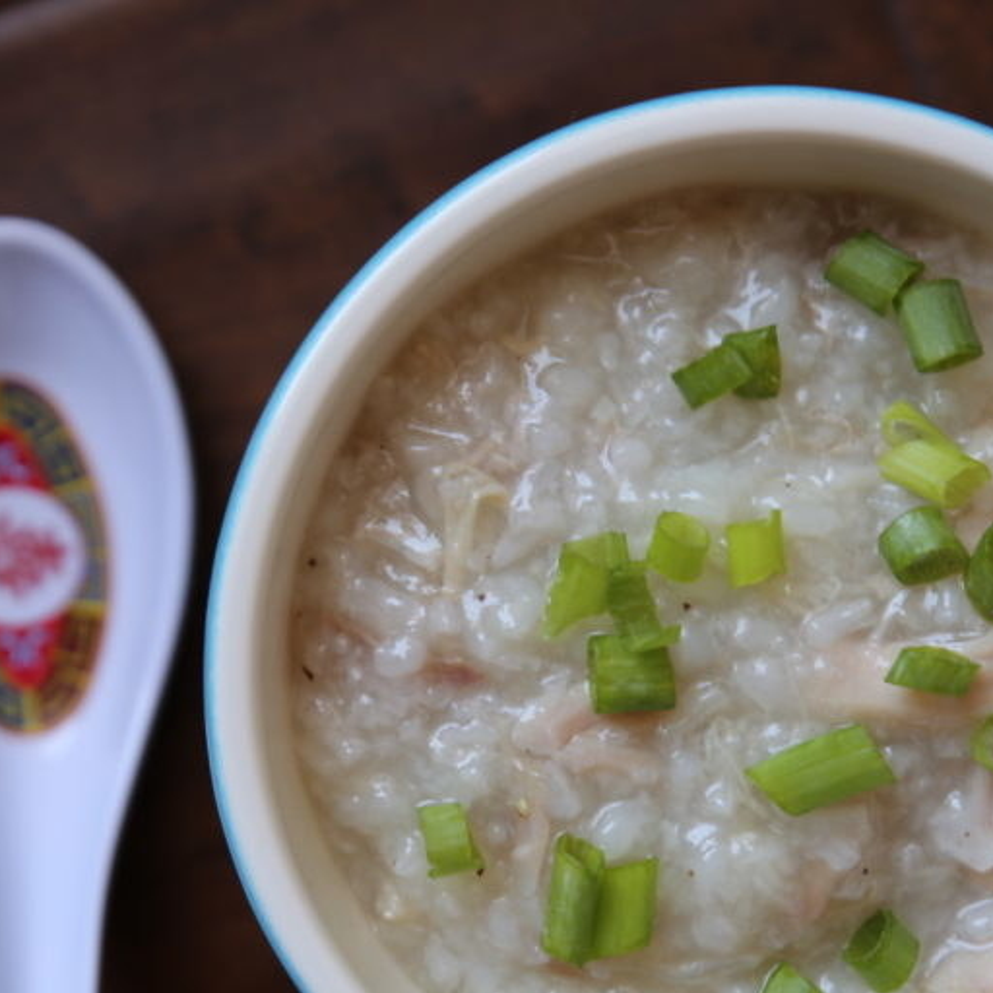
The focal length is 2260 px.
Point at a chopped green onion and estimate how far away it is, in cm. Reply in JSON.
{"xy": [823, 770], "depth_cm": 23.9}
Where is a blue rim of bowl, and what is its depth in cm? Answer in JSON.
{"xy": [902, 107], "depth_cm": 23.5}
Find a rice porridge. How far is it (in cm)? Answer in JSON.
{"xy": [767, 660], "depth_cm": 24.5}
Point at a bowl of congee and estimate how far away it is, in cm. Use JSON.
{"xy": [778, 668], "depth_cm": 24.5}
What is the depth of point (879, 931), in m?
0.25
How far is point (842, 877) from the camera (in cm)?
24.5
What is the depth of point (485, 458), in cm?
24.7
